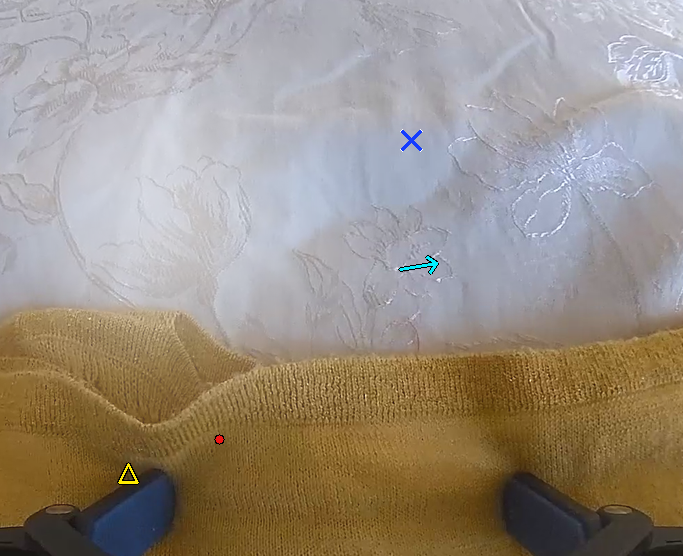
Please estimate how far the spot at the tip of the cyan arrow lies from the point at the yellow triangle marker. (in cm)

The 3D distance between the spot at the tip of the cyan arrow and the point at the yellow triangle marker comes to 10.5 centimeters.

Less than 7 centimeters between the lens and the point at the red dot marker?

No.

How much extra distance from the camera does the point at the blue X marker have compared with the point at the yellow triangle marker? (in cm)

Subtracting the depth of the point at the yellow triangle marker from that of the point at the blue X marker gives 6.2 centimeters.

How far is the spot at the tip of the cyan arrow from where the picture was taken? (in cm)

Along the camera's viewing axis, the spot at the tip of the cyan arrow is 15.6 centimeters out.

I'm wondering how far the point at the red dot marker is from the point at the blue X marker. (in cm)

The actual distance between the point at the blue X marker and the point at the red dot marker is close to 11.7 centimeters.

